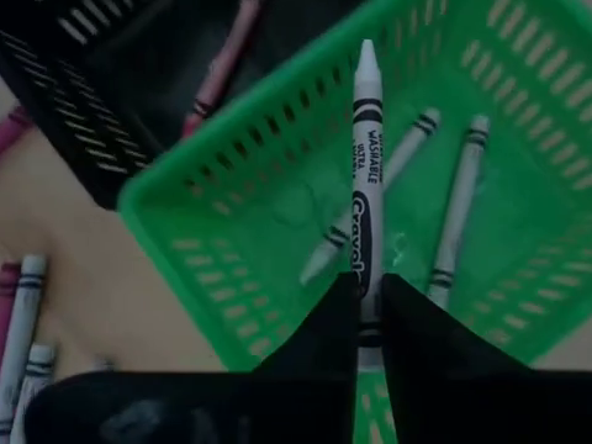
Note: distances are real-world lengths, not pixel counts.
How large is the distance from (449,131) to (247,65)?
0.097m

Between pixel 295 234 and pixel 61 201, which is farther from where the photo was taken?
pixel 61 201

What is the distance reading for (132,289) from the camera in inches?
7.17

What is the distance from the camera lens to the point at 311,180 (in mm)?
175

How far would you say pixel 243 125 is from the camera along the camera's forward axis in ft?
0.434

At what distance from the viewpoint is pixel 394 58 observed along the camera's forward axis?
15.1 cm

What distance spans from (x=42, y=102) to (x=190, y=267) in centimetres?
7.7

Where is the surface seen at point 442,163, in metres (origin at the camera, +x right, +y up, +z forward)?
(0.063, 0.025, 0.168)

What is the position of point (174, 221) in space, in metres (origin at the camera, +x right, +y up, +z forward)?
(-0.041, 0.000, 0.141)

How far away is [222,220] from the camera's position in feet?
0.558

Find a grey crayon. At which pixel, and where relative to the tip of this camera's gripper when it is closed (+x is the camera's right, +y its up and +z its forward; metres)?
(366, 185), offset (-0.002, 0.029, -0.004)

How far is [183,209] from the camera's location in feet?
0.484

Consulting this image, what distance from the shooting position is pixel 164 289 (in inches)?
7.08

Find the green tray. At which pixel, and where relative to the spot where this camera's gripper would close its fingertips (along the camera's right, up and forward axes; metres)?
[577, 112], offset (0.080, 0.059, 0.025)

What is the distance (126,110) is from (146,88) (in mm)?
14

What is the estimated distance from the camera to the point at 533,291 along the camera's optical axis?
0.425 ft

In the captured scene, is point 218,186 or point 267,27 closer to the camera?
point 218,186

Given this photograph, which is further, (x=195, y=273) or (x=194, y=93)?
(x=194, y=93)

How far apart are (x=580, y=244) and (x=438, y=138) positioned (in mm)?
70
